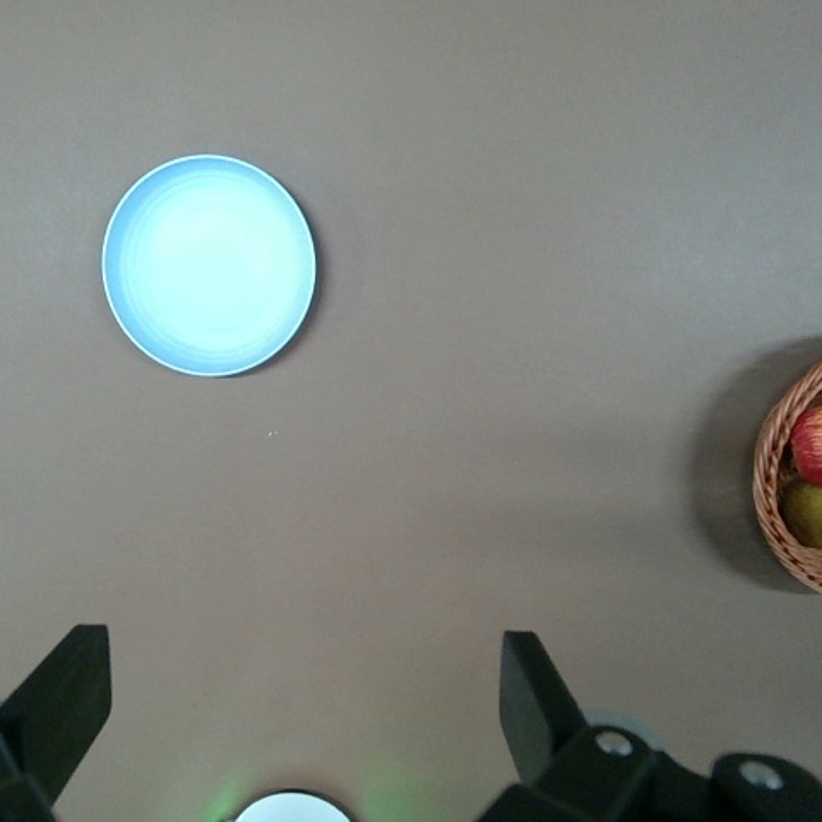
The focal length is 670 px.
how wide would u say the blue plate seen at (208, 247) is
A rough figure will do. 8 in
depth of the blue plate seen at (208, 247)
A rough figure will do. 24 in
